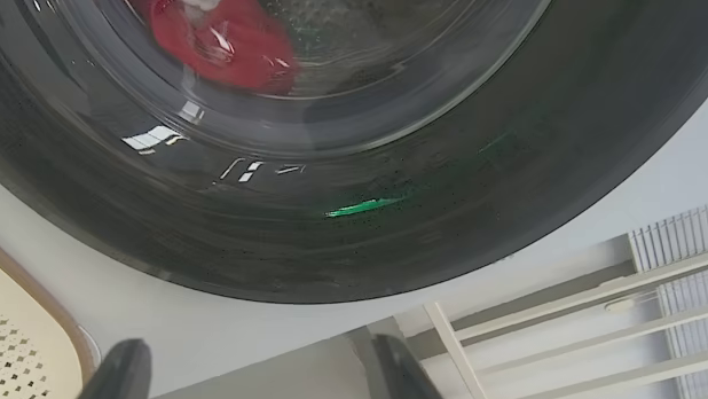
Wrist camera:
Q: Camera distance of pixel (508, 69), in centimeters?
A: 34.5 cm
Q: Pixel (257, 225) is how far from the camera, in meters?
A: 0.363 m
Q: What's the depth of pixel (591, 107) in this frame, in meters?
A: 0.330 m
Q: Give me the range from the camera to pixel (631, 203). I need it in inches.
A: 15.7 in
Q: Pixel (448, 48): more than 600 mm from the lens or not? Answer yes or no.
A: no
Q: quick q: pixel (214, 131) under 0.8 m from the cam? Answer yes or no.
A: yes
